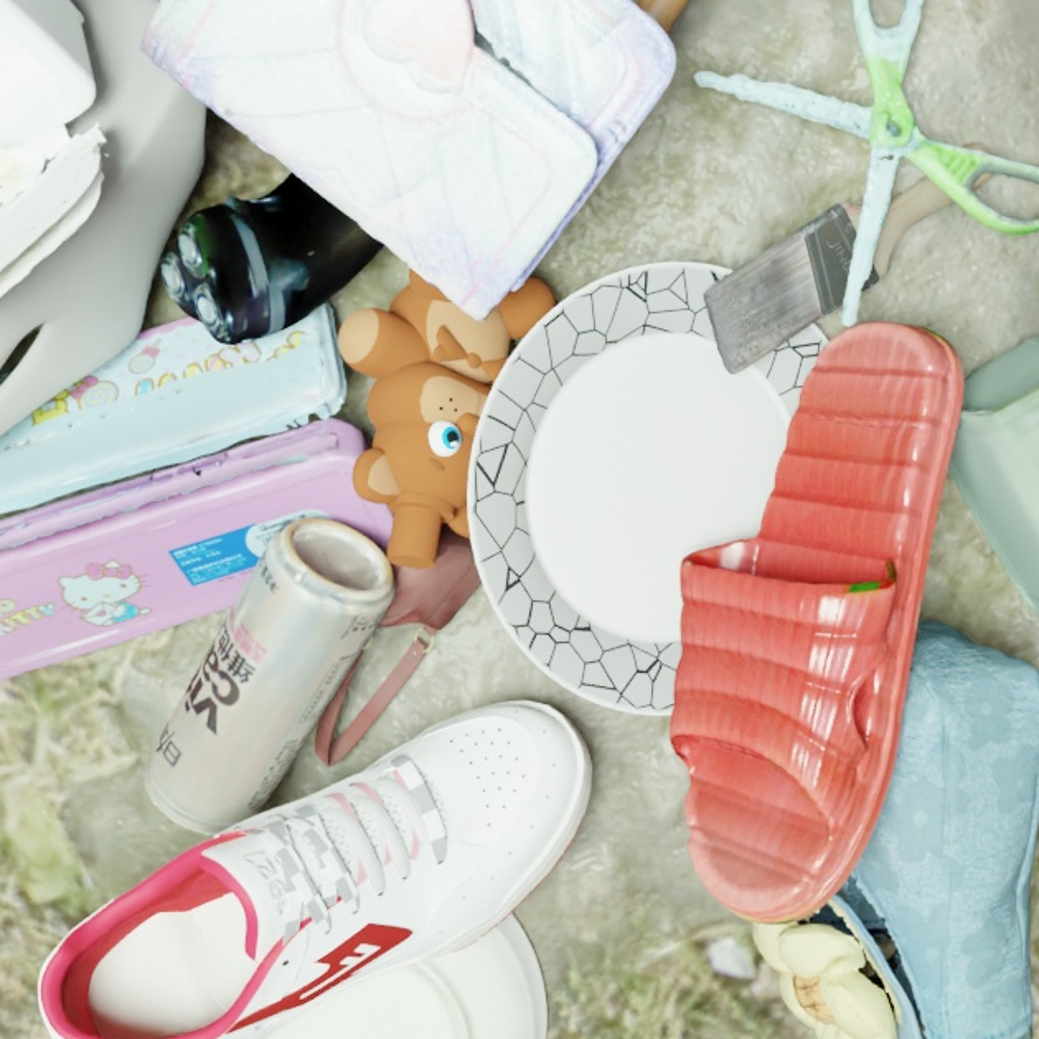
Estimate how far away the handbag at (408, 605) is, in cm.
65.1
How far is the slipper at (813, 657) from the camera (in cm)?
59.9
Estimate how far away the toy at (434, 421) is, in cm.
60.9
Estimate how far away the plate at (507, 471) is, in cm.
63.8
